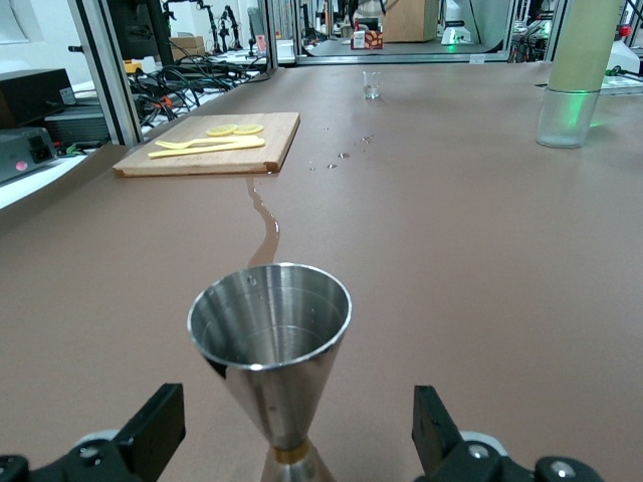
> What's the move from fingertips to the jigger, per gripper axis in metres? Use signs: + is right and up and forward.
(-0.010, 0.035, -0.021)
